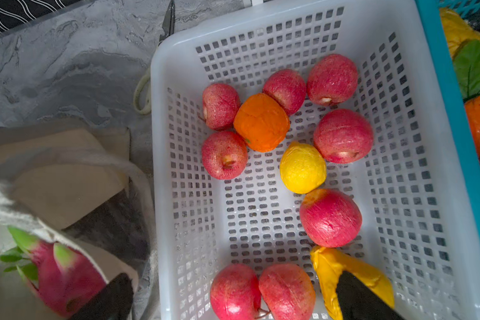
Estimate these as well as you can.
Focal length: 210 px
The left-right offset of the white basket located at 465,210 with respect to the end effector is 17.6 cm right.
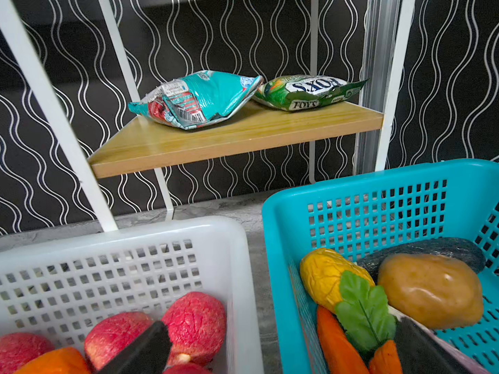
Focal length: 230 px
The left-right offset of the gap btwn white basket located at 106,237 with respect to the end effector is 15.7 cm left.
